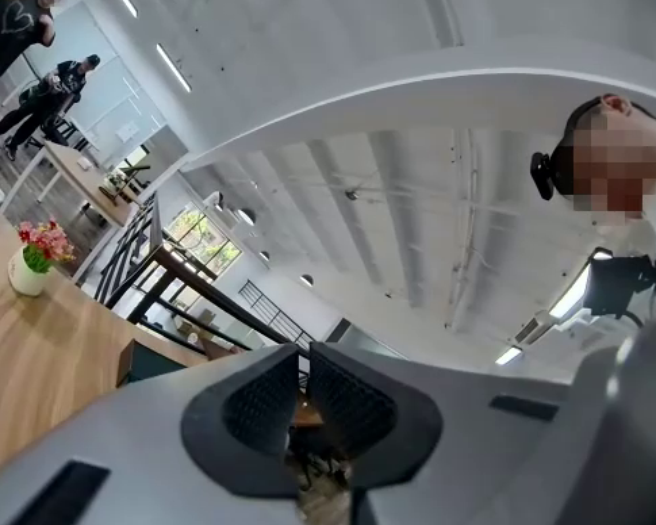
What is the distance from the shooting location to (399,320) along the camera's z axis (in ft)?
19.404

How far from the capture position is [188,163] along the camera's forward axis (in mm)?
4024

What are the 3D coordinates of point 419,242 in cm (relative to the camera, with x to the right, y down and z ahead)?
(172.0, -34.2, 369.6)

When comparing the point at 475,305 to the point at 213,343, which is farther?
the point at 475,305

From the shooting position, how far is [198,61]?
8.526 feet

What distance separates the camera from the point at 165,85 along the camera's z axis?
9.203 ft

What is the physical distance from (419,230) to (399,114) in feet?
9.676

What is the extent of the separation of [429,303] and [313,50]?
5.778m

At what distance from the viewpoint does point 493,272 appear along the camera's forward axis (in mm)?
2840

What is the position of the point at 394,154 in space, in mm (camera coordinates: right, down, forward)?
(953, -1471, 2577)

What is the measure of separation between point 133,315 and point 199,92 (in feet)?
17.029

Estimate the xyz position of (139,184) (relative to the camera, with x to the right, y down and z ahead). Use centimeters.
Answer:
(-475.3, -189.7, 368.9)

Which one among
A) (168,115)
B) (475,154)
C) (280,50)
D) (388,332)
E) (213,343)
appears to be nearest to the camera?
(213,343)

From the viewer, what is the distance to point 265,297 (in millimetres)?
7686

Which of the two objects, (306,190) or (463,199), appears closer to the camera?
(463,199)

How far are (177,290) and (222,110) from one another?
263.47 inches

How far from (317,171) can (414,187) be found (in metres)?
2.041

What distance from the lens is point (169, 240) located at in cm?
587.0

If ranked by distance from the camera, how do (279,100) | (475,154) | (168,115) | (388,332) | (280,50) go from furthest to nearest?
(388,332) → (168,115) → (279,100) → (280,50) → (475,154)

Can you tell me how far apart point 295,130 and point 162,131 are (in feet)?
16.282

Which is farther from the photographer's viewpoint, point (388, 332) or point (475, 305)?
point (388, 332)

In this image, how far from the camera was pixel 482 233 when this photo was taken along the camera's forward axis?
2438 millimetres

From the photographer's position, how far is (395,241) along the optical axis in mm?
4230
